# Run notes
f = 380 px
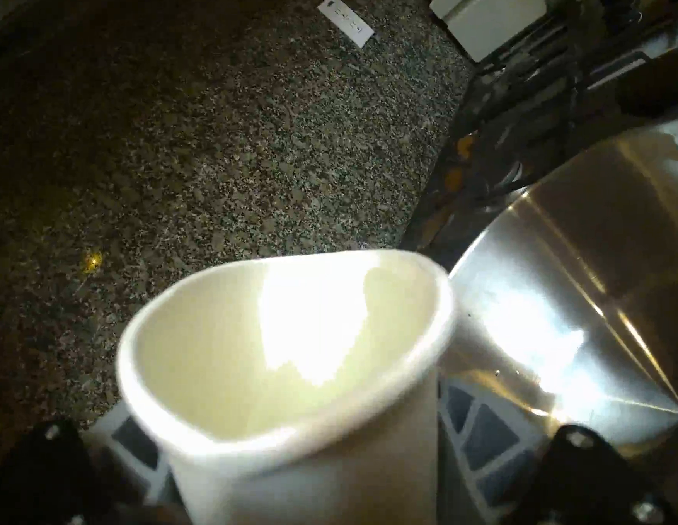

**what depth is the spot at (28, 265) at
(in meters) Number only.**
0.355

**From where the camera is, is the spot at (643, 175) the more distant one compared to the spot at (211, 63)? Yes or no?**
no

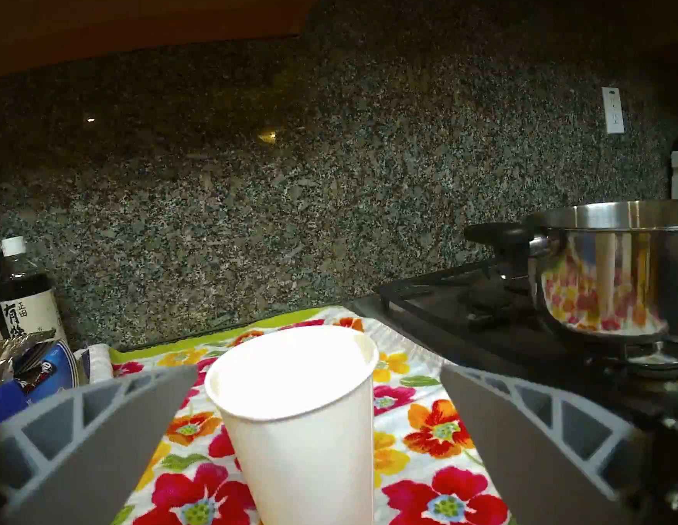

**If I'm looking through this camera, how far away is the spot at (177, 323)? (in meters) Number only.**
0.582

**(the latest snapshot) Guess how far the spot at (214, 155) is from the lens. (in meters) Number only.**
0.569

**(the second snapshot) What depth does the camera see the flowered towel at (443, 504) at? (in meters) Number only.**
0.206

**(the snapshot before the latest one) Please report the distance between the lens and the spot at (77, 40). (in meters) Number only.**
0.421

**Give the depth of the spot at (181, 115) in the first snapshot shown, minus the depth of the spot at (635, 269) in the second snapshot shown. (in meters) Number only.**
0.244

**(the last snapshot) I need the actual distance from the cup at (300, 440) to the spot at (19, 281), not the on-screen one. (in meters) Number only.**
0.473

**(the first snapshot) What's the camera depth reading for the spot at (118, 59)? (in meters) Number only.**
0.448

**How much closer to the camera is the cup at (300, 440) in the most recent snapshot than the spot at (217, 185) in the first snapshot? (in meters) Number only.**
0.348

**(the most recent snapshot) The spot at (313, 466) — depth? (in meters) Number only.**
0.149

